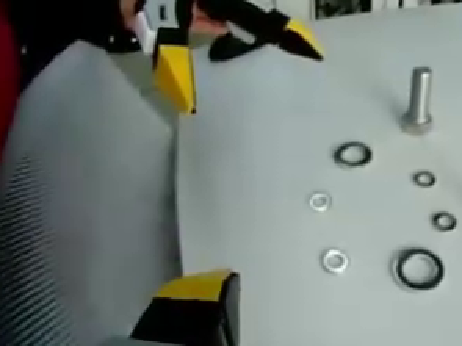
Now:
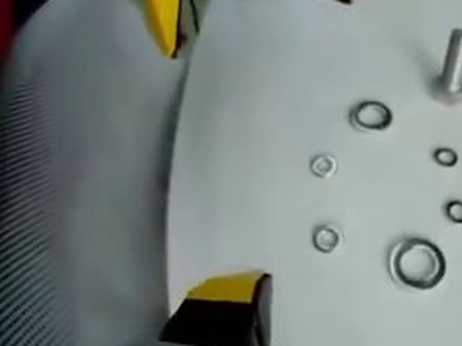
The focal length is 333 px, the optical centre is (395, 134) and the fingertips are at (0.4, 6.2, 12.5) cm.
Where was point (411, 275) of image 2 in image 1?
[414, 279]
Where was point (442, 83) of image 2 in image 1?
[410, 117]
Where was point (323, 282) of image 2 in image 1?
[336, 296]
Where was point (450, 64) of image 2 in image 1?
[415, 100]
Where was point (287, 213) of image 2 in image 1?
[294, 246]
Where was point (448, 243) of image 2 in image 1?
[441, 248]
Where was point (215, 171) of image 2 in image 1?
[221, 217]
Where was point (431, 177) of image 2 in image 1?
[415, 197]
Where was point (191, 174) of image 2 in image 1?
[199, 222]
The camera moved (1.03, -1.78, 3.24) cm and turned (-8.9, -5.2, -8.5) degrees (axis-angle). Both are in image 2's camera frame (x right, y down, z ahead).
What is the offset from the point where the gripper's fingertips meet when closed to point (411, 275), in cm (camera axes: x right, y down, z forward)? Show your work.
In image 1: (414, 279)
Lens distortion: large, but it has little effect on this depth
Corrected for the turn = (414, 279) rotated by (8.9, 5.2, 8.5) degrees = (426, 225)
Disparity in y = 225 - 275 = -50 px
Pixels from centre = 225 - 134 = 91 px
Depth = (focal length * move down - pixels from centre * move ahead) / disparity = (333 * (-1.78) - 91 * 3.24) / (-50) = (-592.74 - 294.84) / (-50) = -887.58 / (-50) = 17.8 cm
Right of the camera: about 0.9 cm
Down from the camera: about 8.1 cm
Offset = (right, down, depth) - fingertips = (0.9, 8.1, 17.8) - (0.4, 6.2, 12.5) = (0.5, 1.9, 5.3) cm
Between the fingers? no
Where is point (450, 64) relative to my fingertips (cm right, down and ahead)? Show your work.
In image 1: (415, 100)
Lens distortion: too large to triangulate
Estimated depth: about 27.3 cm
Right of the camera = (x - centre x) * depth / focal length = (450 - 395) * 27.3 / 333 = 4.5 cm
Down from the camera = (y - centre y) * depth / focal length = (64 - 134) * 27.3 / 333 = -5.7 cm
Offset = (right, down, depth) - fingertips = (4.5, -5.7, 27.3) - (0.4, 6.2, 12.5) = (4.1, -11.9, 14.8) cm
Between the fingers? no
